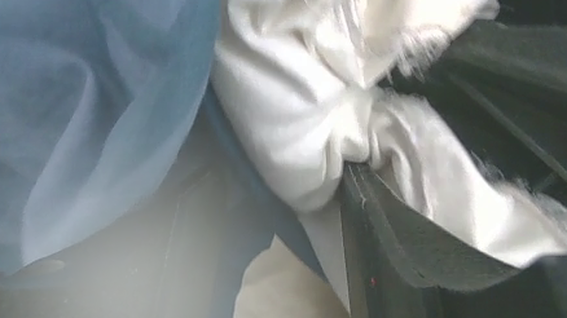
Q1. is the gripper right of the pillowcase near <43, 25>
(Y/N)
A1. Y

